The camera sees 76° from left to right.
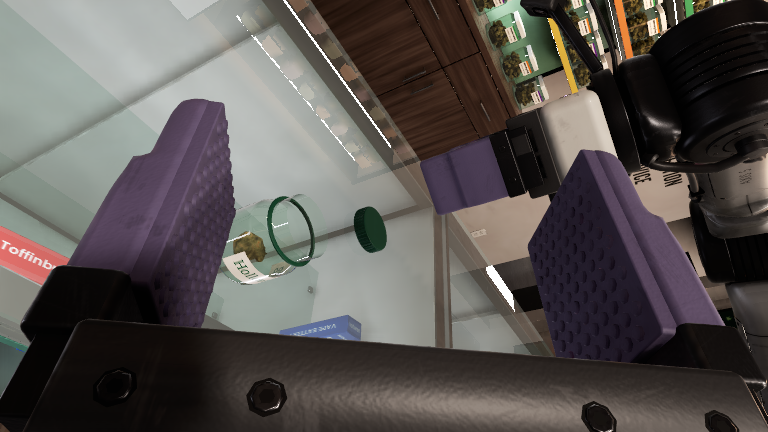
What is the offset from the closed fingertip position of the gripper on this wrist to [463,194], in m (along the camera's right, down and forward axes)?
(0.048, -0.005, 0.189)

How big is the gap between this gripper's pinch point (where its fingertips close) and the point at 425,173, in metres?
0.20

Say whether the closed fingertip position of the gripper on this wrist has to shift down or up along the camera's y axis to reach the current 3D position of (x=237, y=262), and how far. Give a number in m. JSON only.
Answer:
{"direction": "down", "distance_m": 0.044}

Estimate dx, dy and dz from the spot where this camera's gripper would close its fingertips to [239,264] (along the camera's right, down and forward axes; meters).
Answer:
(-0.113, 0.045, 0.241)

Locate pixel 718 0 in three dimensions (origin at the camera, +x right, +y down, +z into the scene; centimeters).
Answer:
(139.1, -89.6, 204.6)

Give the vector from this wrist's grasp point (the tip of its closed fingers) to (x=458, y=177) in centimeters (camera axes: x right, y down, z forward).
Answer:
(4.5, -1.6, 18.8)

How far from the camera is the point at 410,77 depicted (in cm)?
220.4

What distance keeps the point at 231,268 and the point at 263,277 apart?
25 millimetres

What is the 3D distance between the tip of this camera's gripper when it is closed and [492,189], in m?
0.19

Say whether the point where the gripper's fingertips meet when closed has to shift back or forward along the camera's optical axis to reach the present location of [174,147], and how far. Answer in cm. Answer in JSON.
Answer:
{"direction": "back", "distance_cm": 3.2}

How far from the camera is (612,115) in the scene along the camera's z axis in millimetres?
293

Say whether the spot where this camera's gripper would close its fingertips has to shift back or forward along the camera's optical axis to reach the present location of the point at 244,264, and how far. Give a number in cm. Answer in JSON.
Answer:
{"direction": "forward", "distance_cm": 24.0}

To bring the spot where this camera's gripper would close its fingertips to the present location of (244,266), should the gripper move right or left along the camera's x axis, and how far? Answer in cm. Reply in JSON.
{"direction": "left", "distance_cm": 10.9}

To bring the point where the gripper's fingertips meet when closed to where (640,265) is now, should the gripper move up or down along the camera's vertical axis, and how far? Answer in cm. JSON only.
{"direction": "down", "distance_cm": 1.8}

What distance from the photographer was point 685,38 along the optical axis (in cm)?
28.6

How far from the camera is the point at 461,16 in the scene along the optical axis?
200.8 cm

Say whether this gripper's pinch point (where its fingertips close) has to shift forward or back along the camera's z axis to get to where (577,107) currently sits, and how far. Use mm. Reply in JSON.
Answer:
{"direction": "forward", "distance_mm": 156}

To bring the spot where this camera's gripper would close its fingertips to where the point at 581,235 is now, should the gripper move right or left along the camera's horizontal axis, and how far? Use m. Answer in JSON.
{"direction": "right", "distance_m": 0.043}

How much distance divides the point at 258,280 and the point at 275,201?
65 millimetres

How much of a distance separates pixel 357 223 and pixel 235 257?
0.24 m
